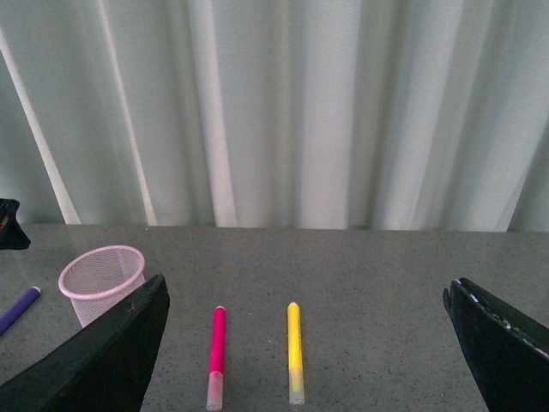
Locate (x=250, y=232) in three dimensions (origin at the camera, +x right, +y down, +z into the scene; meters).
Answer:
(-0.045, 0.041, 0.644)

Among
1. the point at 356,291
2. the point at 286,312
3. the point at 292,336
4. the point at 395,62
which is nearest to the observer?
the point at 292,336

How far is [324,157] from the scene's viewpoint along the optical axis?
0.590 m

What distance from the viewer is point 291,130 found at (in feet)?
1.976

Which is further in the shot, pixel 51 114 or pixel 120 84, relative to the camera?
pixel 51 114

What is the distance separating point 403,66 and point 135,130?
0.440 metres

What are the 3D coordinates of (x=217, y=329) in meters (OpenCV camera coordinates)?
(-0.071, 0.149, 0.425)

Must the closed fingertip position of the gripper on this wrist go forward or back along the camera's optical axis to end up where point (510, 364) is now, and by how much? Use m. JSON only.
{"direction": "back", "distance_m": 0.025}

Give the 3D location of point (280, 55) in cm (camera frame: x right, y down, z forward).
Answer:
(0.8, -24.4, 53.7)

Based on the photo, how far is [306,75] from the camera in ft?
1.753

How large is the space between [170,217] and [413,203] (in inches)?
18.18

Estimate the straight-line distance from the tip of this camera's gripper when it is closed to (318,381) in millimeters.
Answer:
322

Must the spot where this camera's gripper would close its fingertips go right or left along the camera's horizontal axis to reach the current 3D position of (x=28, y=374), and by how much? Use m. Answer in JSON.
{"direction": "left", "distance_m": 0.053}

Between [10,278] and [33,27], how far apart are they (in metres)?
0.387

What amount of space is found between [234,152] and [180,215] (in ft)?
0.625

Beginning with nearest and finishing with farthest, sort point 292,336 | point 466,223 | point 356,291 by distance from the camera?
1. point 292,336
2. point 356,291
3. point 466,223

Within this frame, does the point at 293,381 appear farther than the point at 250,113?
No

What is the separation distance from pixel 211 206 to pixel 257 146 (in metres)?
0.167

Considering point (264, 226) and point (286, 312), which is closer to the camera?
point (286, 312)

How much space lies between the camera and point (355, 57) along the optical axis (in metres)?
0.502

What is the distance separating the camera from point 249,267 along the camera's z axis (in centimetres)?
55.3

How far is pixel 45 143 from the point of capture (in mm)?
584

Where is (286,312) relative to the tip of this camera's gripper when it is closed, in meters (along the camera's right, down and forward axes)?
(0.008, 0.117, 0.364)

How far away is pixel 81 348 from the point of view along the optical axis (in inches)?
2.69

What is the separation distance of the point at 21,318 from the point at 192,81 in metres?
0.432

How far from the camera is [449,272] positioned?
534 mm

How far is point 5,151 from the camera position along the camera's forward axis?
0.620 meters
